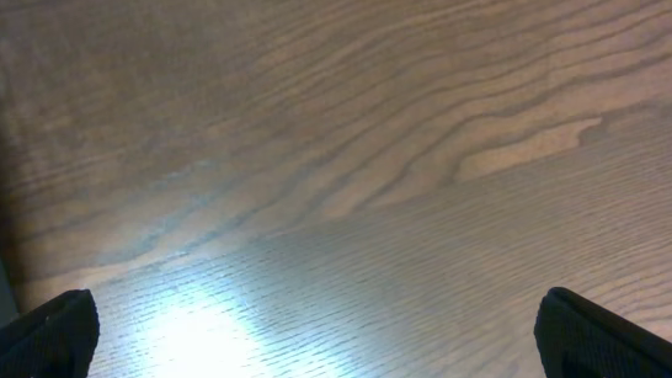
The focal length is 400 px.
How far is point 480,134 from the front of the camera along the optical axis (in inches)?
11.83

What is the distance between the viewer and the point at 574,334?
3.27 inches

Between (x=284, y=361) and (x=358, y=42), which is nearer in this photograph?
(x=358, y=42)

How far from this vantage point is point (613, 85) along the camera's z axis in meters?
0.309

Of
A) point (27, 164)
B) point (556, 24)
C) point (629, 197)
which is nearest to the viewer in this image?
point (27, 164)

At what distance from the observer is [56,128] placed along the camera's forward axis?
259 millimetres

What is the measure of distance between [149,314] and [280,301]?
95 millimetres

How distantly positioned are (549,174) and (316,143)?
0.182 metres

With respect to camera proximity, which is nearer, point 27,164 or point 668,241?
point 27,164

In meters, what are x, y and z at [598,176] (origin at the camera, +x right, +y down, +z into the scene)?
(0.206, -0.010, 0.318)

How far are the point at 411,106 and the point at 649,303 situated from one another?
26.2cm

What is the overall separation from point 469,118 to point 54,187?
29.8cm

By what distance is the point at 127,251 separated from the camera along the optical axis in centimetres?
27.8

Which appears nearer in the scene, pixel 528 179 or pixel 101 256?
pixel 101 256

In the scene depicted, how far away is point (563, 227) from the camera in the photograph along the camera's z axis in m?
0.321

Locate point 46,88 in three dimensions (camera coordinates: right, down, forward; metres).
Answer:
(-0.193, -0.067, 0.255)

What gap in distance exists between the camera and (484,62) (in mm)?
293

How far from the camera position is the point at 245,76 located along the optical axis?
0.891 feet

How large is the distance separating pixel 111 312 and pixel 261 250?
116 millimetres

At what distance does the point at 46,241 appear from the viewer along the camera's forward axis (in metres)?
0.269

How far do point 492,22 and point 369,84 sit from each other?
0.101m

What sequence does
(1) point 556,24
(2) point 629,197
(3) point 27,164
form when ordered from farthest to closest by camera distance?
(2) point 629,197, (1) point 556,24, (3) point 27,164

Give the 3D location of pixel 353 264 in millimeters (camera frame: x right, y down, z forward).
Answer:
(13, 56, 302)
